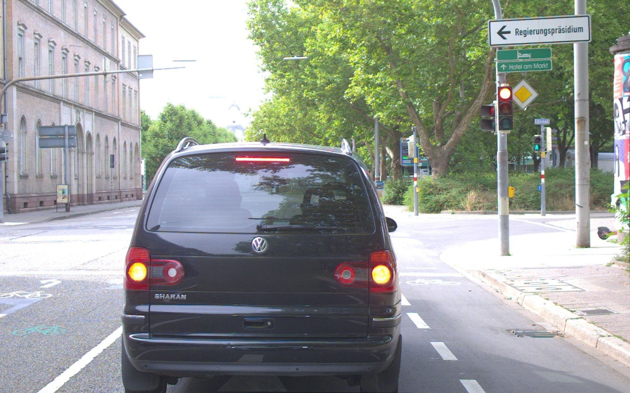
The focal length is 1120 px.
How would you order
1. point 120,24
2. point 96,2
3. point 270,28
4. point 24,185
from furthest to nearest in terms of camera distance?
point 120,24 → point 96,2 → point 270,28 → point 24,185

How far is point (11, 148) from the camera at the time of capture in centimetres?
4162

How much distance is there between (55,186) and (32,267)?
39417 millimetres

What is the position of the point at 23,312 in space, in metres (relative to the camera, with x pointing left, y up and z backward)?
(3.25, -1.34, -12.62)

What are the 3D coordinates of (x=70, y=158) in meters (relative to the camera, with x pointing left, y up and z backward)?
(13.08, 1.83, -60.73)

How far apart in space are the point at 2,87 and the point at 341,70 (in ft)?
63.4

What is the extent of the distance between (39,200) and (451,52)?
878 inches

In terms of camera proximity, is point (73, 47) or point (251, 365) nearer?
point (251, 365)

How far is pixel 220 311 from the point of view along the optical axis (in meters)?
6.43

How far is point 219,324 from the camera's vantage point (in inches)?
251

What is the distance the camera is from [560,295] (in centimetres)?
1376

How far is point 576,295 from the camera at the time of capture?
44.9 ft

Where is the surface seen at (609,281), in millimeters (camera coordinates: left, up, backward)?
(-3958, -1181, -14982)

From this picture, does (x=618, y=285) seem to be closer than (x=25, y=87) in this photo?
Yes

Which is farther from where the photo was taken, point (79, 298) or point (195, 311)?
point (79, 298)

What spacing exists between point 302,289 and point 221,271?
18.9 inches

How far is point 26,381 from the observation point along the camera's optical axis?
830cm

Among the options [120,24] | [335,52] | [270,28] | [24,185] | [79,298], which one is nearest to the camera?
[79,298]

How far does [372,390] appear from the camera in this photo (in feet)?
22.5

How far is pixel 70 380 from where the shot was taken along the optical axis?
8.33 metres

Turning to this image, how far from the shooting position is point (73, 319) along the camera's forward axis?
473 inches

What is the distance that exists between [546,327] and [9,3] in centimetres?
4249

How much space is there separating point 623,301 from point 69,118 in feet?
167
